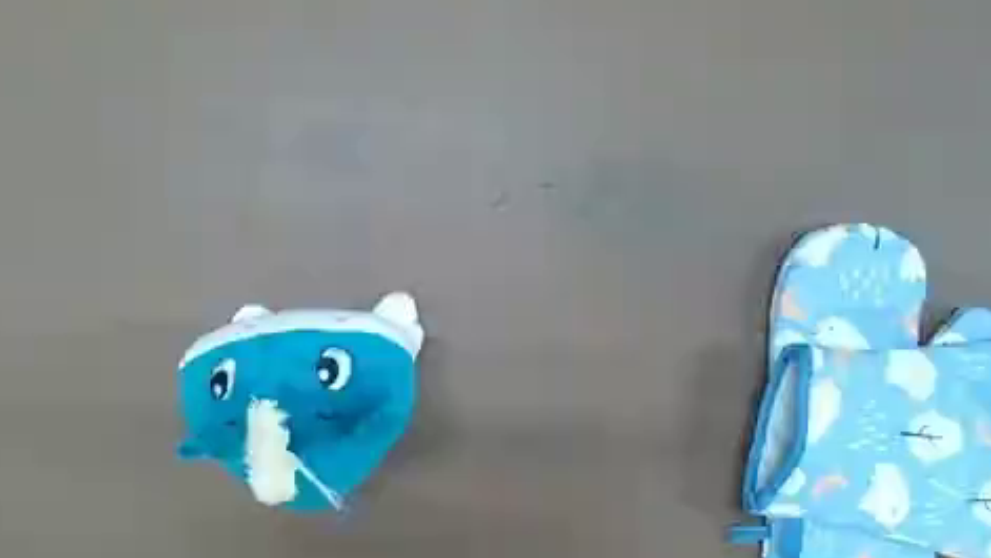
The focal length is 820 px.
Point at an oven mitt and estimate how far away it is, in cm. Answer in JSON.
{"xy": [897, 445], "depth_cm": 57.3}
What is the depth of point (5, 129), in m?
0.587
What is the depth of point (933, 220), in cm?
59.0
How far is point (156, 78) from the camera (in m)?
0.581
